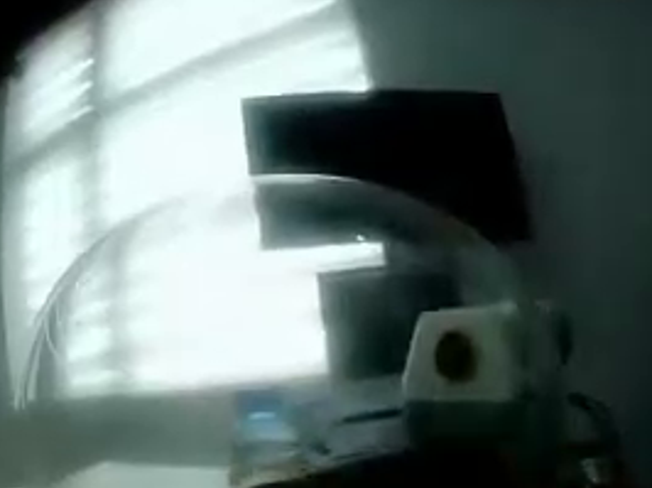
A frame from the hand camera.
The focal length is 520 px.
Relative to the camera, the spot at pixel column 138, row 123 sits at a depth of 1.94 meters.
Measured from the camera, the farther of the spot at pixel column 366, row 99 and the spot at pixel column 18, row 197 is the spot at pixel column 18, row 197.
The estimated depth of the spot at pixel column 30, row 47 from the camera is 2.36 meters.
